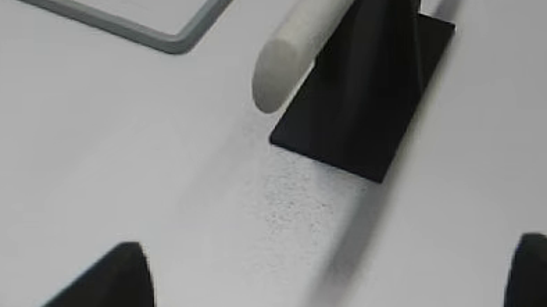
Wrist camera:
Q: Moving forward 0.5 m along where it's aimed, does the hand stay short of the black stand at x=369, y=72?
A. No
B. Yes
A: A
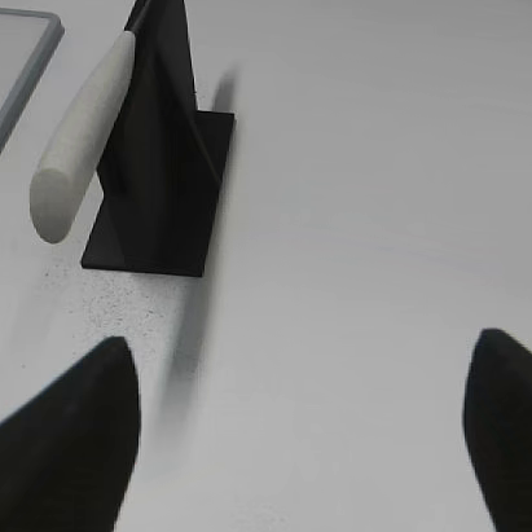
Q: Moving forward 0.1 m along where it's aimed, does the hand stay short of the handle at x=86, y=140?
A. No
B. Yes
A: B
